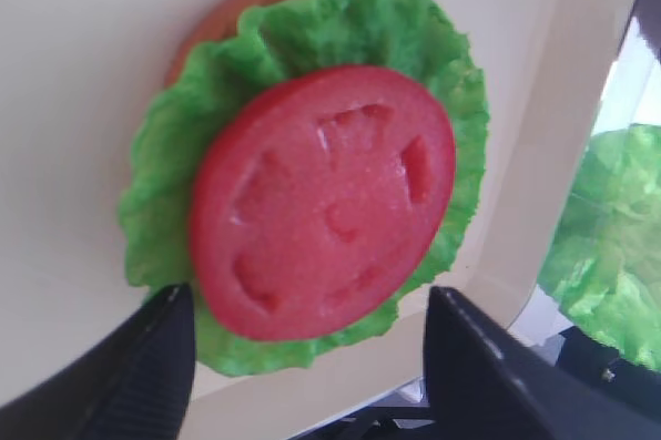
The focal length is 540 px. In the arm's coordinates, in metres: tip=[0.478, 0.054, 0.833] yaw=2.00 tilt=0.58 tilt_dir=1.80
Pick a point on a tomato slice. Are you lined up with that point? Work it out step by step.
Tomato slice: at (322, 193)
Going straight down, the gripper lands at: (268, 264)
Gap right in the picture ≈ 0.015 m
Gap up in the picture ≈ 0.016 m
Picture right, in the arm's axes = (cos(yaw), sin(yaw)) = (cos(2.00), sin(2.00)) = (-0.416, 0.909)
Picture up, in the arm's axes = (-sin(yaw), cos(yaw)) = (-0.909, -0.416)
Move = gap right × picture right + gap up × picture up = 0.015 × (-0.416, 0.909) + 0.016 × (-0.909, -0.416) = (-0.021, 0.007) m
Goal = tip + move = (0.478, 0.054) + (-0.021, 0.007) = (0.457, 0.061) m
Distance to move = √((-0.021)² + 0.007²) = 0.022 m
Lined up (within 0.02 m)? 0.022 ≥ 0.02, so no
